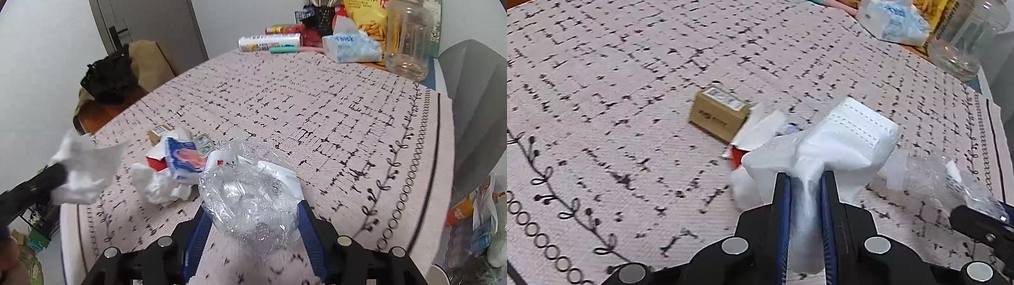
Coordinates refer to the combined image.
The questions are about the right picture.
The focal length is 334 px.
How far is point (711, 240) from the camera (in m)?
0.202
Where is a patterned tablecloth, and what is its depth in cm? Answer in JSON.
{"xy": [586, 87], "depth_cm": 25.8}
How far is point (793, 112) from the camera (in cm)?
34.5
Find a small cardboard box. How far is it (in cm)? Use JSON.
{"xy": [719, 113], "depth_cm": 26.5}
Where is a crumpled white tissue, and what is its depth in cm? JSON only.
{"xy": [835, 141], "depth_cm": 12.9}
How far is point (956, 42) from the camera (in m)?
0.613
